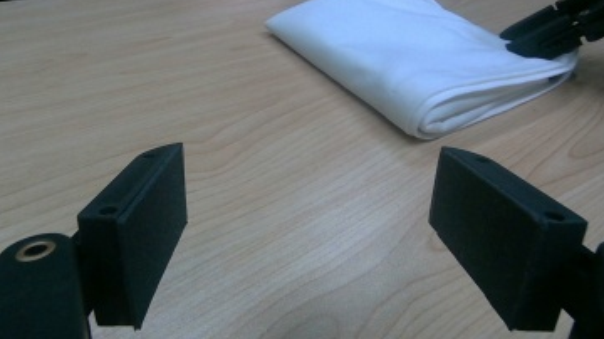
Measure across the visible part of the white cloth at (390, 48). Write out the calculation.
True size ≈ 18.5 cm
Edge pixels: (295, 7), (518, 103)
Size in the image = sqrt((518 - 295)^2 + (103 - 7)^2) = 243 px
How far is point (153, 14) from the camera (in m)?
0.382
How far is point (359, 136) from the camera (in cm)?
21.4
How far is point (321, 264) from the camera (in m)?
0.146
